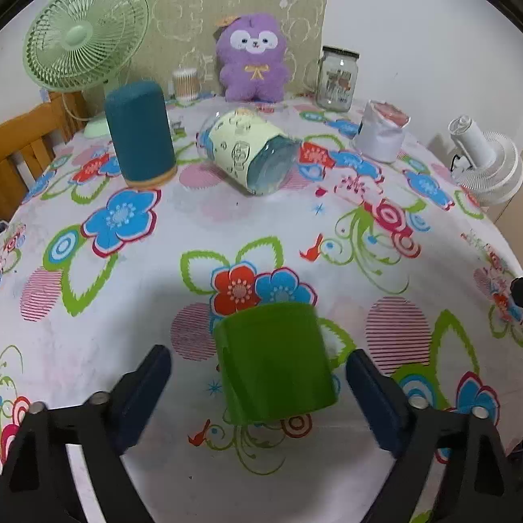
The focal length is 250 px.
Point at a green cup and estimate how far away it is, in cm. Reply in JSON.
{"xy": [273, 358], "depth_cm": 9.3}
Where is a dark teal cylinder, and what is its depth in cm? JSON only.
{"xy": [136, 113], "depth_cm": 15.8}
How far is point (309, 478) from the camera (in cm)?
9.9
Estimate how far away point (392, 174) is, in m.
0.26
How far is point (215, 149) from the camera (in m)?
0.19
